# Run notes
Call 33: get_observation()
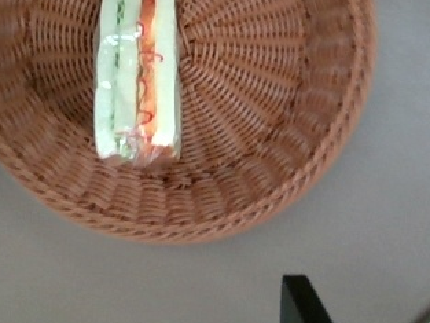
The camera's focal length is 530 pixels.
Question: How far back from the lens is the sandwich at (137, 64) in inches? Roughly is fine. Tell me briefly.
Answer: Around 13 inches.

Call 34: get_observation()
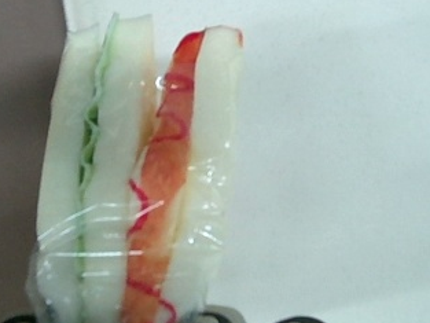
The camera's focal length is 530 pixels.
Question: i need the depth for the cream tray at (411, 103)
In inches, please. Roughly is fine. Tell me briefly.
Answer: Estimated at 10 inches.

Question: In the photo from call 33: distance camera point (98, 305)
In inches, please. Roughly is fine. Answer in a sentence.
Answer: The camera is 19 inches from point (98, 305).

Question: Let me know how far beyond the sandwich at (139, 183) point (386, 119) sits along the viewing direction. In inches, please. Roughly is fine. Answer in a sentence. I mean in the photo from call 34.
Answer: The gap is 5 inches.

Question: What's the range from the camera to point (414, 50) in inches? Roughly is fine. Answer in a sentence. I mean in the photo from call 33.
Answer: Point (414, 50) sits about 17 inches away.

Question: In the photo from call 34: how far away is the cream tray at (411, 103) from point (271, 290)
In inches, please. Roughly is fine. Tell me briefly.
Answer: Estimated: 5 inches.

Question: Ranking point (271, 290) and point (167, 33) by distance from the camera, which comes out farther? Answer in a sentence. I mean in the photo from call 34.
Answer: Point (271, 290), it's more distant.

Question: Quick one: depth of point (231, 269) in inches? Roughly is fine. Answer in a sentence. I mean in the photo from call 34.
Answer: It's about 11 inches away.

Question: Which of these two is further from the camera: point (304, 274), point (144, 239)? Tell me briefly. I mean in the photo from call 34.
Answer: Point (304, 274), by depth.

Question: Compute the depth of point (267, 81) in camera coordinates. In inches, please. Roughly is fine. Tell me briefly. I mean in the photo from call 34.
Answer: Estimated at 10 inches.

